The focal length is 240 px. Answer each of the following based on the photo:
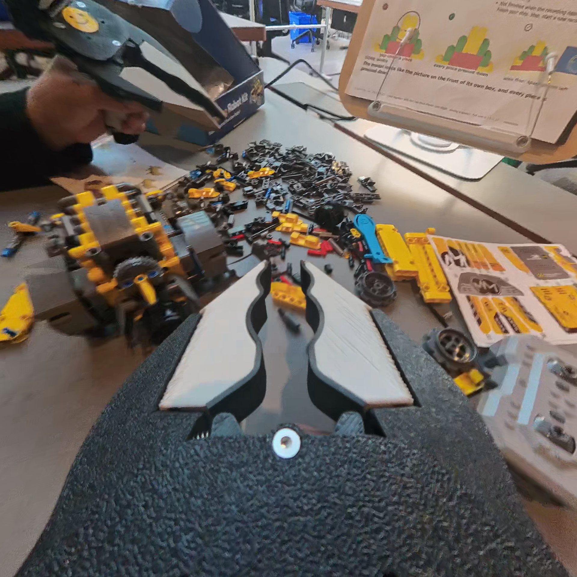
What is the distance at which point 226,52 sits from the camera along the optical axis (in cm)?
39.0

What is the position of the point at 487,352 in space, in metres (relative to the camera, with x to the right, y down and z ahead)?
(0.167, 0.054, 0.203)

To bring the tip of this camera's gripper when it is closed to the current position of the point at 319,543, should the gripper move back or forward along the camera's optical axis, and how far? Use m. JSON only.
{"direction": "back", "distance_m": 0.114}

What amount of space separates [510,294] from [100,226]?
1.205 feet

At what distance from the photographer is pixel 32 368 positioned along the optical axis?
186 millimetres

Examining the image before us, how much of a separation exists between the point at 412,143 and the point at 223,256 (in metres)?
0.454

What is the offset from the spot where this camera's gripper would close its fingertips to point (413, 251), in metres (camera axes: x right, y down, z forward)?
(0.134, -0.026, 0.107)

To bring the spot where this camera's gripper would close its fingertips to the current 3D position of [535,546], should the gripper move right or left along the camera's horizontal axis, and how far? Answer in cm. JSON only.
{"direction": "right", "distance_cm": 4.3}

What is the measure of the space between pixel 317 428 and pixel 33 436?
0.190 meters

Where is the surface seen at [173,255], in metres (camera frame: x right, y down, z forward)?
(-0.090, -0.025, 0.188)

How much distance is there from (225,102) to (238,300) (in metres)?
0.453

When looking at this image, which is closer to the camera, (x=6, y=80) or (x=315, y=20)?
(x=6, y=80)

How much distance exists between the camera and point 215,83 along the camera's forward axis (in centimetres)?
41.7

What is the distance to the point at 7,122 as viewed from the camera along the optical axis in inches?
10.70

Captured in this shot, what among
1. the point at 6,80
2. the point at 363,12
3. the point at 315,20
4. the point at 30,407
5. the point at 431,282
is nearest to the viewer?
the point at 30,407

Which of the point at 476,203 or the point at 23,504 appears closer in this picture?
the point at 23,504

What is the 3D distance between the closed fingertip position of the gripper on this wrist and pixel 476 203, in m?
0.357

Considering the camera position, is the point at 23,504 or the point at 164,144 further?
the point at 164,144

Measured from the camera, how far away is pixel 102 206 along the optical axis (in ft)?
0.547

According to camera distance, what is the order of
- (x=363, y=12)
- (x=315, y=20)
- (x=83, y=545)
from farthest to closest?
1. (x=315, y=20)
2. (x=363, y=12)
3. (x=83, y=545)

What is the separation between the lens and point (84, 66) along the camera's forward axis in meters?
0.227

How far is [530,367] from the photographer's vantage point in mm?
170

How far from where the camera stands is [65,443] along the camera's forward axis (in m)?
0.159

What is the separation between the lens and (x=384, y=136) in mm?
467

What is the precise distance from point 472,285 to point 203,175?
365 millimetres

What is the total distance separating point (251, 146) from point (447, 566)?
46.1 cm

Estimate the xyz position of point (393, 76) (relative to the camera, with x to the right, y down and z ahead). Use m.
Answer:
(0.151, -0.304, 0.347)
